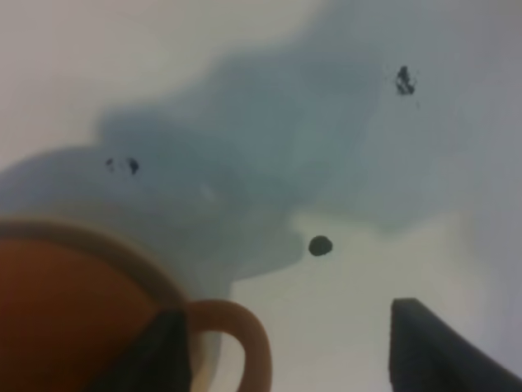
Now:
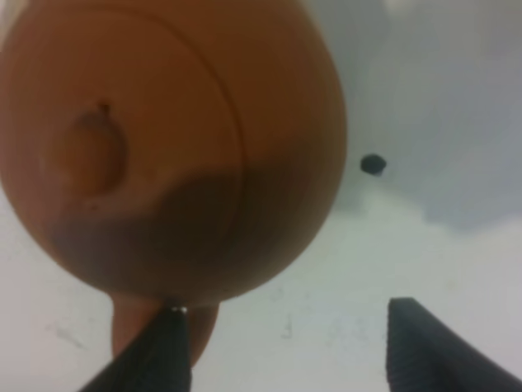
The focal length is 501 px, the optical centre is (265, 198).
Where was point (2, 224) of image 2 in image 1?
out of view
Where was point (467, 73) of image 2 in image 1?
[315, 345]
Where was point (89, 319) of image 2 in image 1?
out of view
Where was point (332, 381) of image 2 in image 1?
out of view
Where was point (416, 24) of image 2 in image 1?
[278, 307]
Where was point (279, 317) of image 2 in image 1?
out of view
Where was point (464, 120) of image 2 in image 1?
[309, 378]
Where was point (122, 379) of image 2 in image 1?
on the gripper
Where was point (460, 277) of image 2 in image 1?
out of view
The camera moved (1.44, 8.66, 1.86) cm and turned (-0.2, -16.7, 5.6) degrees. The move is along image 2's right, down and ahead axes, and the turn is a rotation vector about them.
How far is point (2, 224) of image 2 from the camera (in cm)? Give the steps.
In image 1: out of view, so can't triangulate
Depth by eye ≈ 18.9 cm
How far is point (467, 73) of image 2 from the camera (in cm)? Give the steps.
In image 1: (315, 345)
Lens distortion: small
Corrected for the turn = (315, 345) rotated by (0.2, 16.7, -5.6) degrees = (487, 341)
Parallax in y = 341 - 73 = 268 px
Pixels from centre = 341 - 198 = 143 px
Depth = (focal length · move down - pixels from centre · move ahead) / parallax = (501 · 8.66 - 143 · 1.86) / 268 = (4338.66 - 265.98) / 268 = 4072.68 / 268 = 15.2 cm
